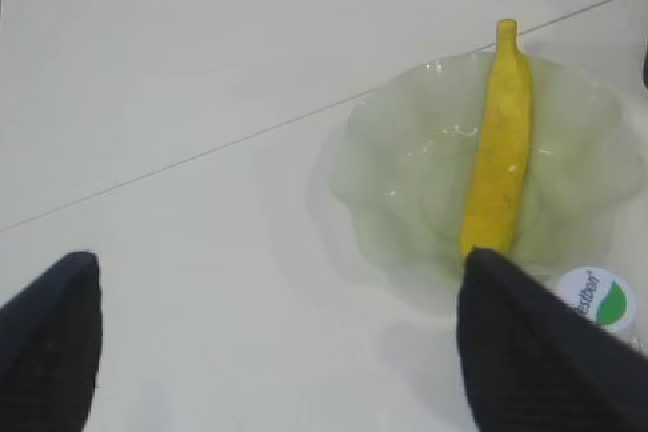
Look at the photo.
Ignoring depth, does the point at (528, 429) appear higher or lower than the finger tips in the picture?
lower

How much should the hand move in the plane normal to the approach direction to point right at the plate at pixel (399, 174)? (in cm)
right 10.7 cm; down 16.3 cm

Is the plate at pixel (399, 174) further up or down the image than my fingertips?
up

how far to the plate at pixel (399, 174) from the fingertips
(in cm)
approximately 44.5 cm

